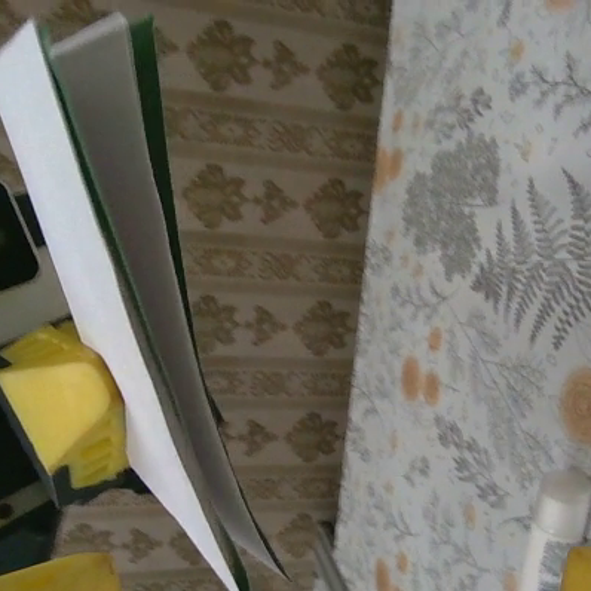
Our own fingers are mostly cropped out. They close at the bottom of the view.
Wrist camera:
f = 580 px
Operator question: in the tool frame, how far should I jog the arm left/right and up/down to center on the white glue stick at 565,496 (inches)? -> right by 4.5 and down by 4.4
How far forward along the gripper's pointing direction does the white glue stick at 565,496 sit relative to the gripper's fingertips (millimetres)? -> 158
